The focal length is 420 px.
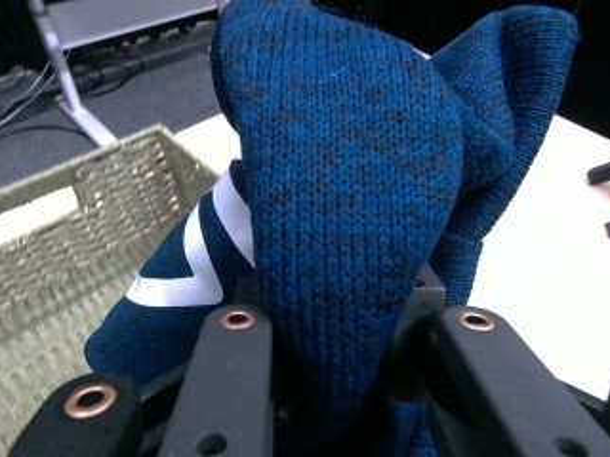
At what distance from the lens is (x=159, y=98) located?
1.786m

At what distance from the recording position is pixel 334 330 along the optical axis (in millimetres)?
75

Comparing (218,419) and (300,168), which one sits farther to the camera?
(300,168)

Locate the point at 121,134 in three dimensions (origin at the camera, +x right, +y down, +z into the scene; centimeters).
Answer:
(-72.3, -37.0, 160.4)

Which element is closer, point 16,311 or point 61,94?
point 16,311

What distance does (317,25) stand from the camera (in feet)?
0.288

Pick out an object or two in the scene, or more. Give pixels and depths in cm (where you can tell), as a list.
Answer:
- cut-out handle (20, 218)
- knit (340, 219): 7.5 cm

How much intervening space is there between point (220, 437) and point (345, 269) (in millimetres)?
35

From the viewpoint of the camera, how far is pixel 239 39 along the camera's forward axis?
8.5cm

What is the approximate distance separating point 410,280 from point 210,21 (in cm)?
255.2

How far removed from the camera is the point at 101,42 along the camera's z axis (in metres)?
1.937

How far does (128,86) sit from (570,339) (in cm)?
192.1

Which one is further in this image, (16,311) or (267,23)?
(16,311)

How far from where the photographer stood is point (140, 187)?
1.240 feet

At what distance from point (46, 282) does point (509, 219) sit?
490 millimetres

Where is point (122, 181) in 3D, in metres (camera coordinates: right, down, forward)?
(-0.161, -0.041, 0.362)

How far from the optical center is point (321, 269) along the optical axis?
74 mm

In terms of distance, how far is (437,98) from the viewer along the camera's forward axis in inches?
3.19
